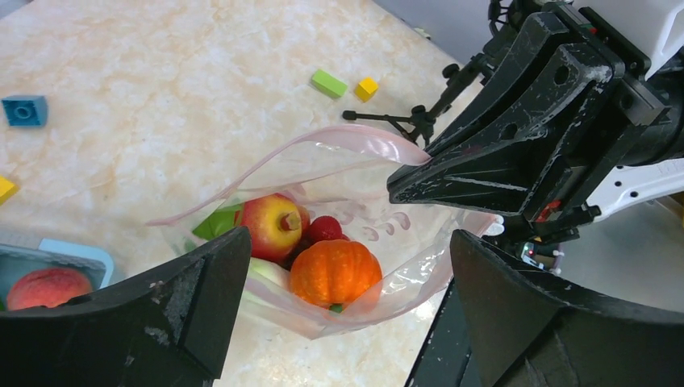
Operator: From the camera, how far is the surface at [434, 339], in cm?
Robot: Estimated at 47.3 cm.
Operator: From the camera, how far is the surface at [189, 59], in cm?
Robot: Estimated at 51.1 cm.
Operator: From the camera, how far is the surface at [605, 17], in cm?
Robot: Estimated at 15.2 cm.
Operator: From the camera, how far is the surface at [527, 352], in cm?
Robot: Estimated at 8.3 cm.
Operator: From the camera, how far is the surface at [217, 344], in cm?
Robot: Estimated at 11.4 cm.
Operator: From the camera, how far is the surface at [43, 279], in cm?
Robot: Estimated at 32.2 cm.
